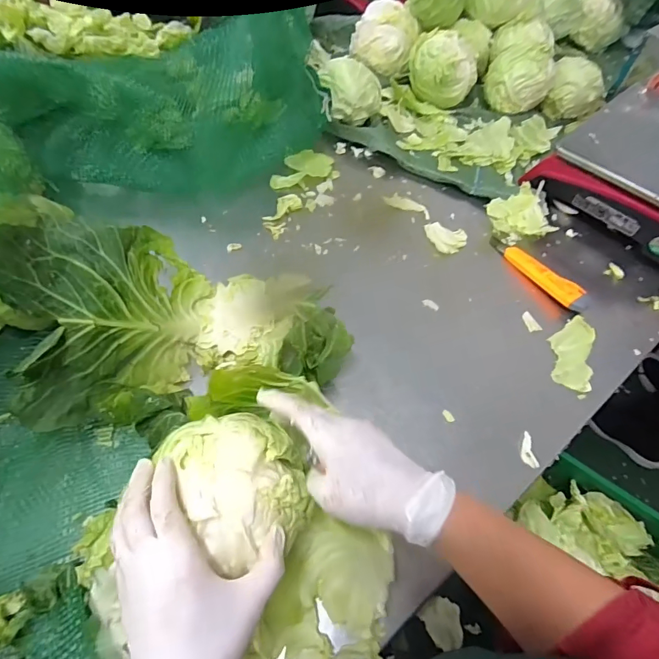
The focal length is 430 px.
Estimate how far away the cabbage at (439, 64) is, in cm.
84.0
